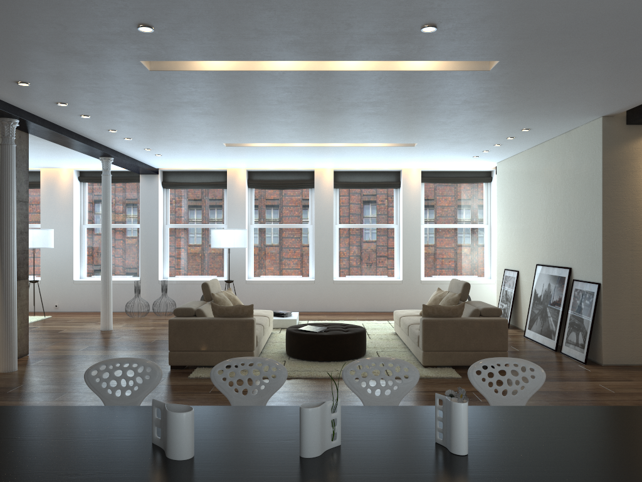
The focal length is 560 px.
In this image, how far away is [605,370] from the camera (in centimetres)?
643

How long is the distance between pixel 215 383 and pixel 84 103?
4.27 metres

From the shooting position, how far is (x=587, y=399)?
5.25 meters

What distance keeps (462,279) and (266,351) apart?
578cm

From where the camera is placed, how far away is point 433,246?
12.0 m

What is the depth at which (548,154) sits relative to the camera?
27.2ft

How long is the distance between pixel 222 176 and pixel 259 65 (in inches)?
285

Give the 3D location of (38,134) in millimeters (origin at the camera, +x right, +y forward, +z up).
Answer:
(-3715, 7312, 1398)

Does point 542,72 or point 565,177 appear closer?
point 542,72

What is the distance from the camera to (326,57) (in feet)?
14.9

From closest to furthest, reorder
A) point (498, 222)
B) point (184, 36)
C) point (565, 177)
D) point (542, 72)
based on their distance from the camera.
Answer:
point (184, 36) < point (542, 72) < point (565, 177) < point (498, 222)

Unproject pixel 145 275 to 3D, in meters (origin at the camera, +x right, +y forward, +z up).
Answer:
(-3.68, 11.69, -0.72)

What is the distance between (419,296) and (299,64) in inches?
301

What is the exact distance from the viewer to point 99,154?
355 inches

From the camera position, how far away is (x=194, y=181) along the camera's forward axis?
11956mm

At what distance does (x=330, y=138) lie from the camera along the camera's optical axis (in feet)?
26.7

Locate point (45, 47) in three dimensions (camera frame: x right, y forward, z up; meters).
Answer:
(-2.14, 4.31, 1.50)

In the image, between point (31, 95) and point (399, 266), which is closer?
point (31, 95)

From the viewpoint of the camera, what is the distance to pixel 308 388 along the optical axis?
18.5 ft

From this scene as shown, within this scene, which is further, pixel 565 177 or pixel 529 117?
pixel 565 177

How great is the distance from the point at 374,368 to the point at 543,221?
20.6 ft

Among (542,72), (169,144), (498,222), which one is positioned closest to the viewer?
(542,72)

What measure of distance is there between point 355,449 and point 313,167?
965 cm
